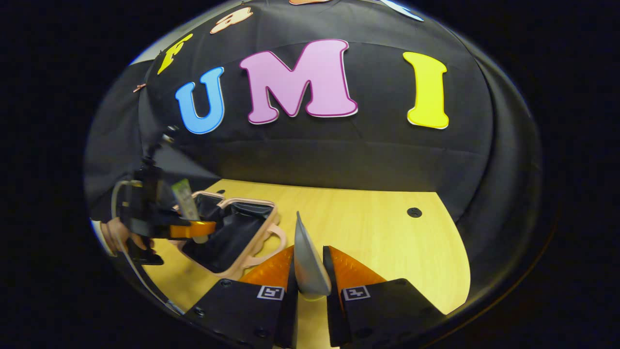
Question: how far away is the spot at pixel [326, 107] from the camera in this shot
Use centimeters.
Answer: 40.9 centimeters

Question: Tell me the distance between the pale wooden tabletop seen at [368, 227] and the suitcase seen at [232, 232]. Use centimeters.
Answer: 42.3 centimeters

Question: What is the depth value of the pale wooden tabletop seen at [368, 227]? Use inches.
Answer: 16.2 inches

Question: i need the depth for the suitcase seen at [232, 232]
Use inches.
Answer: 16.8 inches

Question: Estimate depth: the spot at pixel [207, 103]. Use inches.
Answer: 17.2 inches

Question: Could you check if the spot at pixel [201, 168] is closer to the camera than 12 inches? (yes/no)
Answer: No

